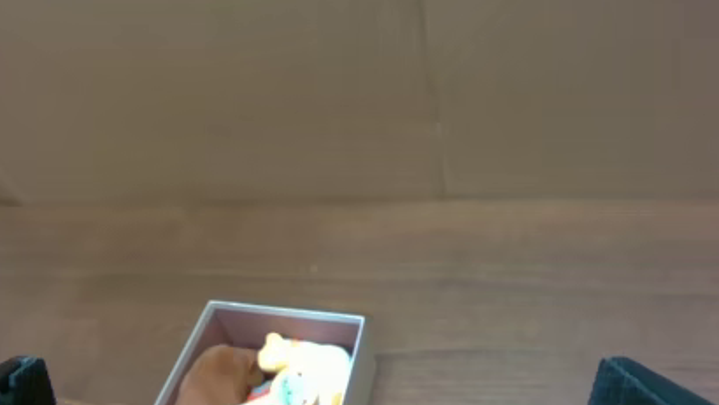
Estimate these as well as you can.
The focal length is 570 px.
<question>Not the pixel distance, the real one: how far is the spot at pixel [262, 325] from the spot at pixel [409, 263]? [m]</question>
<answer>Approximately 0.223 m</answer>
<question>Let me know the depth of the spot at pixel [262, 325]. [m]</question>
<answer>Approximately 0.672 m</answer>
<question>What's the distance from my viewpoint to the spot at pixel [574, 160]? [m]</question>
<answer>Approximately 0.778 m</answer>
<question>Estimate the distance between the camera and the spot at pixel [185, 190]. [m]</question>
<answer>Approximately 0.958 m</answer>
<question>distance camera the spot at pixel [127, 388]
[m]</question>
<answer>Approximately 0.706 m</answer>
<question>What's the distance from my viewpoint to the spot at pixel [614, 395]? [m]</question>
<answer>Approximately 0.092 m</answer>
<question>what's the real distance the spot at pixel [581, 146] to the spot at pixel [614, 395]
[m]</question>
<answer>Approximately 0.721 m</answer>
